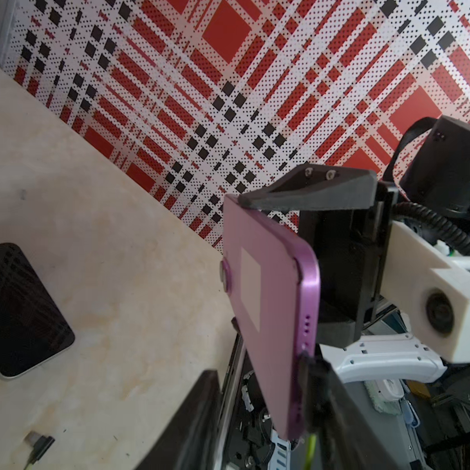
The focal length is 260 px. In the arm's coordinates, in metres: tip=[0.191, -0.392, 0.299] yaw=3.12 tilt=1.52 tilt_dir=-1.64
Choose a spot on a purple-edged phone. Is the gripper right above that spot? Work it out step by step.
Purple-edged phone: at (270, 265)
Where the gripper would land: (265, 381)
Error right in the picture ≈ -0.016 m
Error up in the picture ≈ 0.029 m
Picture right, in the arm's axes = (cos(yaw), sin(yaw)) = (cos(3.12), sin(3.12)) = (-1.000, 0.022)
Picture up, in the arm's axes = (-sin(yaw), cos(yaw)) = (-0.022, -1.000)
Move = error right × picture right + error up × picture up = -0.016 × (-1.000, 0.022) + 0.029 × (-0.022, -1.000) = (0.015, -0.029) m
Target = tip + move = (0.191, -0.392) + (0.015, -0.029) = (0.206, -0.421) m
Length of the move = √(0.015² + (-0.029)²) = 0.033 m
Lined up (within 0.02 m)? 0.033 ≥ 0.02, so no
